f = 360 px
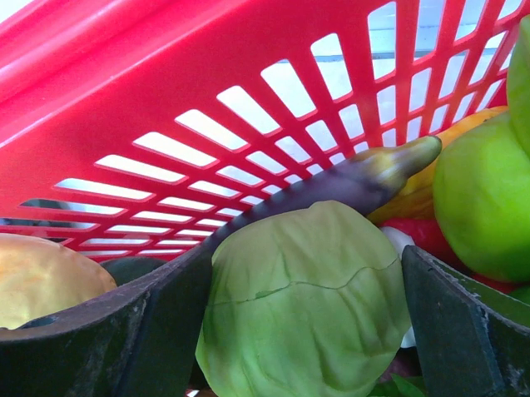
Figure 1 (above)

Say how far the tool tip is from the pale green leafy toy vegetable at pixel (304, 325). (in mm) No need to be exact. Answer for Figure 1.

37

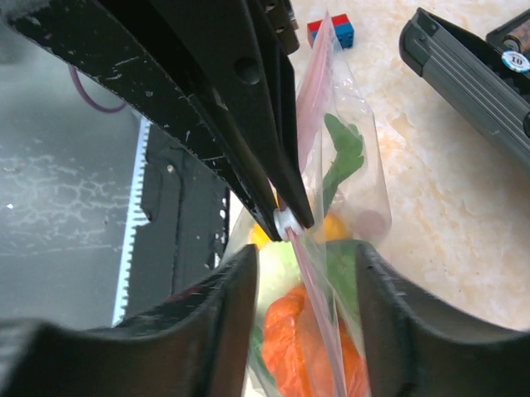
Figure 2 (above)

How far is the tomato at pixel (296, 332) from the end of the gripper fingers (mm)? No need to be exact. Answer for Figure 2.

83

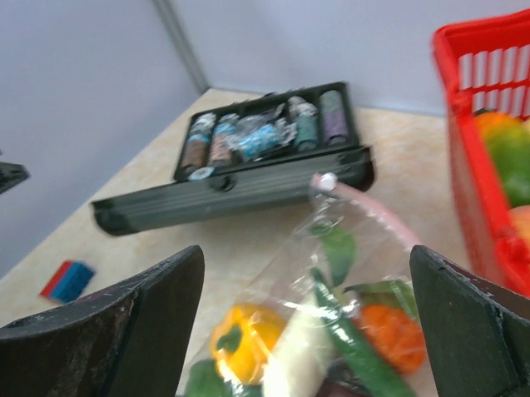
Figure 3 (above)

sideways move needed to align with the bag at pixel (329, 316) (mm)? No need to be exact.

right: 17

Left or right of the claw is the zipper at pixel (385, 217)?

right

